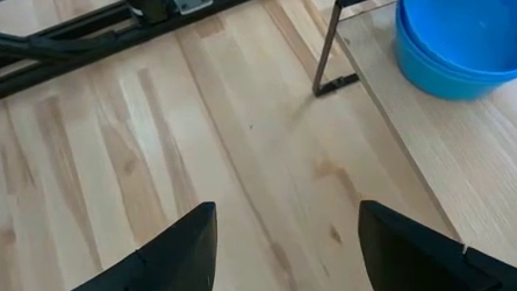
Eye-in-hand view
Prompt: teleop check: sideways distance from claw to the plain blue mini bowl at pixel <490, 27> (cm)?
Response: Right 17.9 cm.

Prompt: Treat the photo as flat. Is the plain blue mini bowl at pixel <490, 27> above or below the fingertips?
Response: Above.

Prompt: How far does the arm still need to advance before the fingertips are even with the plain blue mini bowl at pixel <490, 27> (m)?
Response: 0.231 m.

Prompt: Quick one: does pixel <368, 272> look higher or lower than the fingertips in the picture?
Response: Lower.

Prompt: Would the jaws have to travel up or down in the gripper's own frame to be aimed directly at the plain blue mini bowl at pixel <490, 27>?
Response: Up.

